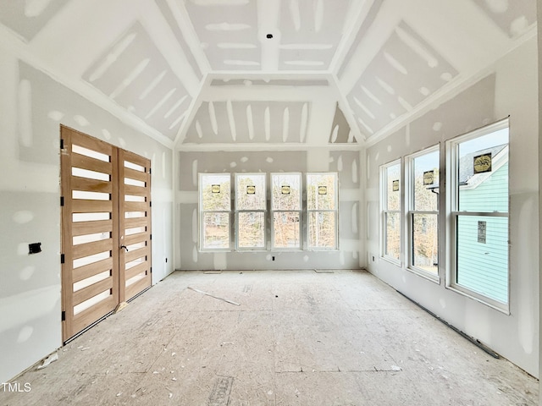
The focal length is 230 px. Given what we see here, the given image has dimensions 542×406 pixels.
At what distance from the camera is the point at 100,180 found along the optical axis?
10.1ft

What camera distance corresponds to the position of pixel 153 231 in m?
4.45

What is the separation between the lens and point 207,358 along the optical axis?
7.53ft

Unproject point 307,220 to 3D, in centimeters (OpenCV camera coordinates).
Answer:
(87, 41, 545)

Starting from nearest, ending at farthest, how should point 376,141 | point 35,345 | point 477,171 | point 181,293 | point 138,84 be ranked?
point 35,345 → point 477,171 → point 138,84 → point 181,293 → point 376,141

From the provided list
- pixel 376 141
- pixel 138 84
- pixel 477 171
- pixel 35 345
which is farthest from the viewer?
pixel 376 141

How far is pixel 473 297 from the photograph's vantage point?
2584 millimetres

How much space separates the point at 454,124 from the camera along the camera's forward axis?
9.32ft

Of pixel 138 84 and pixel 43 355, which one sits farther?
pixel 138 84

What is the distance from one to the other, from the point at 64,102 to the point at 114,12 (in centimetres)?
111

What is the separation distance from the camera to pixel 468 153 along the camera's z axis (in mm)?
2756

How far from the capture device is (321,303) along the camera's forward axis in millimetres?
3584

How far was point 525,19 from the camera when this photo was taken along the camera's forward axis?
6.25 feet

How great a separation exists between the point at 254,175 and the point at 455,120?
12.3ft

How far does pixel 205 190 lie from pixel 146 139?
1.67 meters

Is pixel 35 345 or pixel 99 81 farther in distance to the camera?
pixel 99 81

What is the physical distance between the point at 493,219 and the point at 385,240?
233cm

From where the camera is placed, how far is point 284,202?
5461 millimetres

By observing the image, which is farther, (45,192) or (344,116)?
(344,116)

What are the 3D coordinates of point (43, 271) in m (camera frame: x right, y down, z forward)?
(-2.25, 0.68, 2.29)

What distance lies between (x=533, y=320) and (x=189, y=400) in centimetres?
294

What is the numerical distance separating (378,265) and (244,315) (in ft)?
10.1

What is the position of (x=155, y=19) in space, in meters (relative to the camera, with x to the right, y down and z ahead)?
(-1.40, -2.22, 2.79)
